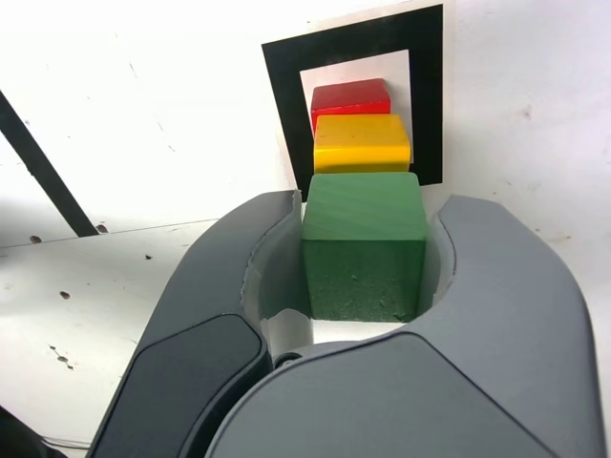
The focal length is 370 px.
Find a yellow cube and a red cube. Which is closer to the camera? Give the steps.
Yellow cube: at (353, 143), depth ≈ 15.9 cm
Red cube: at (357, 97), depth ≈ 19.3 cm
Depths: 15.9 < 19.3
Closer: yellow cube
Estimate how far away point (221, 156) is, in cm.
25.0
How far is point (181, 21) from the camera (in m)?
0.203
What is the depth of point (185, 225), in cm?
28.8
